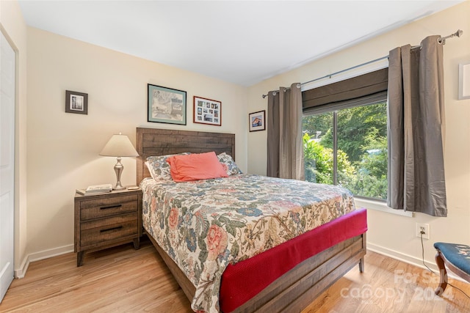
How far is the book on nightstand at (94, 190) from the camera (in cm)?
200.8
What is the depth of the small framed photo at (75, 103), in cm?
219.3
